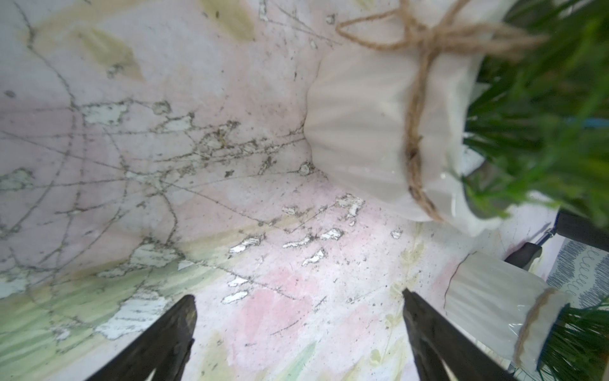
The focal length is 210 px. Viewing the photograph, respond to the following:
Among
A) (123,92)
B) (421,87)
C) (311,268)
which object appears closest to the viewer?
(421,87)

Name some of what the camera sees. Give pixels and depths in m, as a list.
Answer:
- floral mat [165, 164]: 0.098 m

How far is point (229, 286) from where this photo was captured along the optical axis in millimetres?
126

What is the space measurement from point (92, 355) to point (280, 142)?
5.23 inches

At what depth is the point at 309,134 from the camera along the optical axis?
120 millimetres

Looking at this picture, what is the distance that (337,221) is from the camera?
153mm

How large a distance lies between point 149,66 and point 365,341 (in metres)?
0.24

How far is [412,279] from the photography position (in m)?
0.21

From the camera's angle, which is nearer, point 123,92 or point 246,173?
point 123,92

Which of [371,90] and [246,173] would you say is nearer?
[371,90]

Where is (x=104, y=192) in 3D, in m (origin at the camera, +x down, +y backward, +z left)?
(0.003, -0.090, 0.083)

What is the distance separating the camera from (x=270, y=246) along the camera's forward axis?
0.13 m

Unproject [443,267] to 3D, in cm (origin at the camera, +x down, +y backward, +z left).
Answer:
(8.6, -23.8, -15.9)

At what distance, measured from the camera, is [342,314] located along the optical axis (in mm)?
176

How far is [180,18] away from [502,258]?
1.478 ft

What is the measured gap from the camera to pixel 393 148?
0.07 meters

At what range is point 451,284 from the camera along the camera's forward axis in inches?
9.96

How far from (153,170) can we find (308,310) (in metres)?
0.13
